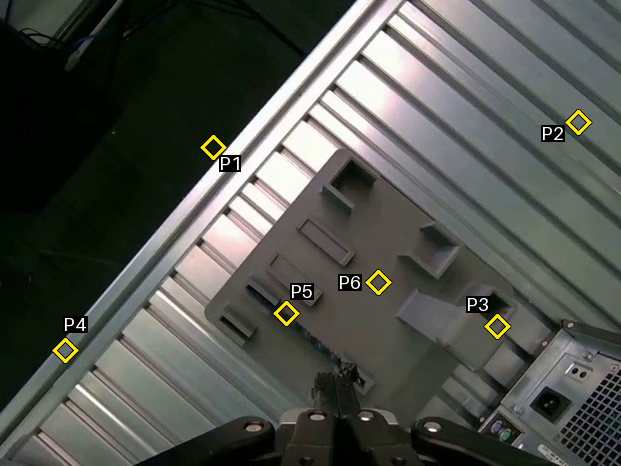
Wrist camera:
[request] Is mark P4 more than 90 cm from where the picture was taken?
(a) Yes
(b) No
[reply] (b)
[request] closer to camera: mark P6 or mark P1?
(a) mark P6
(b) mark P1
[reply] (a)
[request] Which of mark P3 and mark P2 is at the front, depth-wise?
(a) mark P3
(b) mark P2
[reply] (a)
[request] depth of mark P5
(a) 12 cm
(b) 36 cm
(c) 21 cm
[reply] (b)
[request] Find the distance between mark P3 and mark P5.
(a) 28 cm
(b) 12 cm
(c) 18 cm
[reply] (c)
